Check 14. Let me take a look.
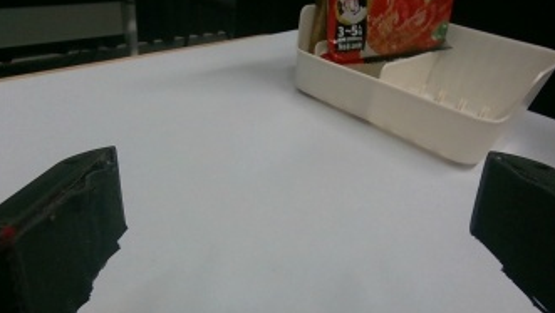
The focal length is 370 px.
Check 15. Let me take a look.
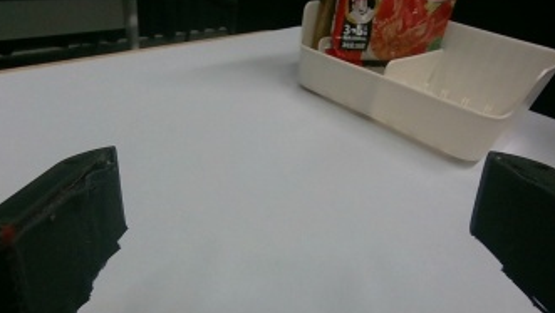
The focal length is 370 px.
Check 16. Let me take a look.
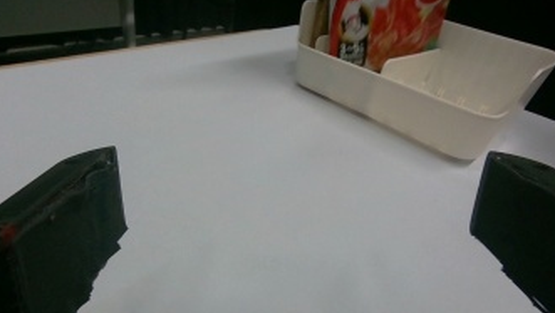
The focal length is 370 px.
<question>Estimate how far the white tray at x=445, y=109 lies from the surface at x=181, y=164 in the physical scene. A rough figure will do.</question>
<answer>Roughly 0.22m in a straight line.</answer>
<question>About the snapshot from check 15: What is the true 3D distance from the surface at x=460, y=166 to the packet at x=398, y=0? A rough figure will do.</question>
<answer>Just about 0.17m.</answer>
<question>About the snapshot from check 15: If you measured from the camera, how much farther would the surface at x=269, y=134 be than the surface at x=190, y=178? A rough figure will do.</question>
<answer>Something like 0.07m.</answer>
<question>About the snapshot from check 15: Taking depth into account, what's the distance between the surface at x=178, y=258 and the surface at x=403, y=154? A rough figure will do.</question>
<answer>I'd say 0.22m.</answer>
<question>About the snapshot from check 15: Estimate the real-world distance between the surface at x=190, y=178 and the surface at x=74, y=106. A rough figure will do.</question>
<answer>Straight line: 0.15m.</answer>
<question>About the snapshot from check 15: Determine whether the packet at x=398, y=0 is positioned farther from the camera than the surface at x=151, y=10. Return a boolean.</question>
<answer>false</answer>
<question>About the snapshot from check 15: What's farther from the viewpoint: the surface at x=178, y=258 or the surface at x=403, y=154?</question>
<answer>the surface at x=403, y=154</answer>
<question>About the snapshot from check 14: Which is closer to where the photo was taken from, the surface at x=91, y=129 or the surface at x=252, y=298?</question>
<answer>Going with the surface at x=252, y=298.</answer>
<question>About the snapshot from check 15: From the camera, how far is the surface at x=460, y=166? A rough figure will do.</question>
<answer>Its depth is about 0.33m.</answer>
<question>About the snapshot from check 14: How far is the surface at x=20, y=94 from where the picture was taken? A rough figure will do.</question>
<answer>0.34m.</answer>
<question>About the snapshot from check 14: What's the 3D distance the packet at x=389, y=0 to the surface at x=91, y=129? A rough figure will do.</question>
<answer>About 0.31m.</answer>
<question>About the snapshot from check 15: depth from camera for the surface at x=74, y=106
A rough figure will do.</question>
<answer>I'd estimate 0.32m.</answer>
